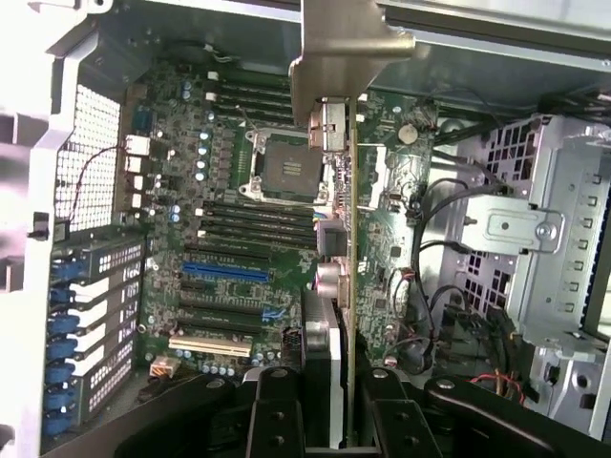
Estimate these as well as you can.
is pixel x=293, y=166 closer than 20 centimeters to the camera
No
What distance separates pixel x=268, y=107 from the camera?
38 centimeters
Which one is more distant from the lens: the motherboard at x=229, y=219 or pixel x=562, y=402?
The motherboard at x=229, y=219
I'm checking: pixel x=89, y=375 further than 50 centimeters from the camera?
No
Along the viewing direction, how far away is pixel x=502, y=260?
35 centimeters
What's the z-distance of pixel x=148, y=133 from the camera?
38 centimeters
